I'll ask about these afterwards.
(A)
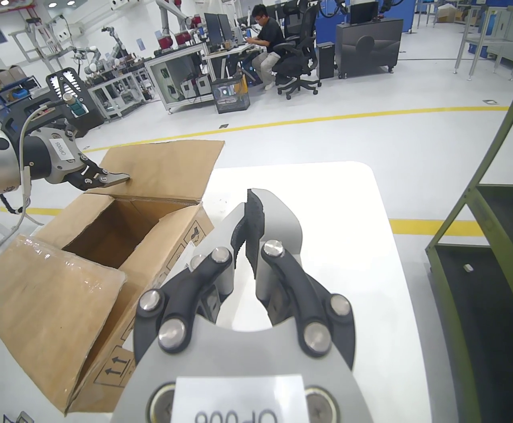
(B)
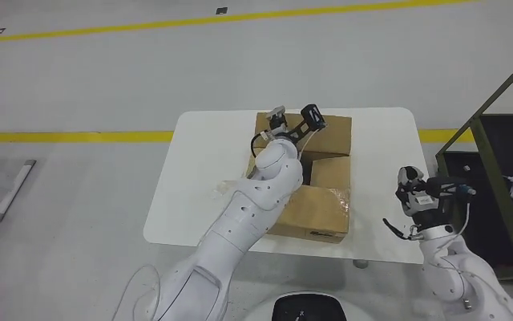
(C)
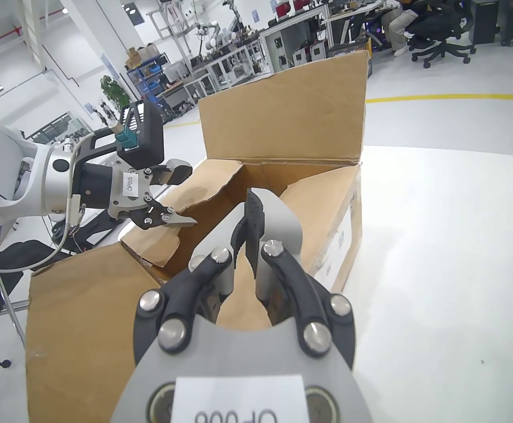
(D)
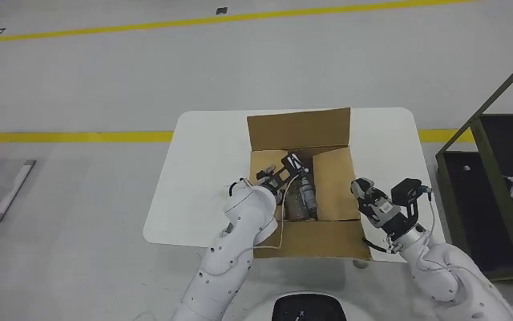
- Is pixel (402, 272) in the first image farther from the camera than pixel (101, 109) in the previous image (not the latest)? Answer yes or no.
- no
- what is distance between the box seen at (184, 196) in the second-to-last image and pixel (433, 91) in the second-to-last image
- 2.34 meters
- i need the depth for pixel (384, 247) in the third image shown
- 0.30 meters
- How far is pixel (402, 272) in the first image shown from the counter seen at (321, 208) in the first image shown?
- 0.18 meters
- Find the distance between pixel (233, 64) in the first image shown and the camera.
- 2.78 meters
